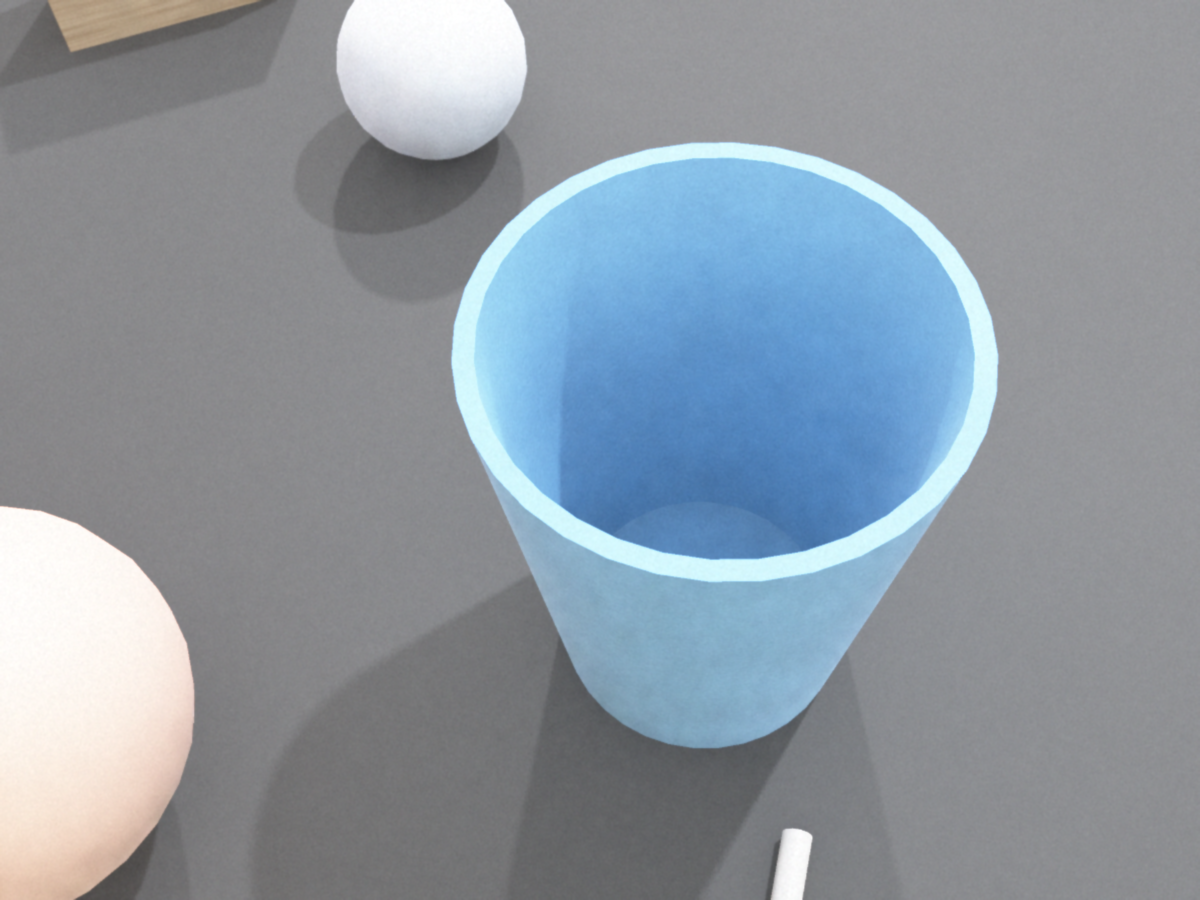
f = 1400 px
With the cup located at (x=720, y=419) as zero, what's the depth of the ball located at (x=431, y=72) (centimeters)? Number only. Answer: 4.3
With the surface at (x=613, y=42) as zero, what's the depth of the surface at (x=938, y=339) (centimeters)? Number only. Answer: -14.9
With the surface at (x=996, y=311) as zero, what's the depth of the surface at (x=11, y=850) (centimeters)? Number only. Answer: -10.4
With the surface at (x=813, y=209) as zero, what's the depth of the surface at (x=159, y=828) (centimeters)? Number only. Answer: 3.4
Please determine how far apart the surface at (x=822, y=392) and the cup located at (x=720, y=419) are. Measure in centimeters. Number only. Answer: 2.4
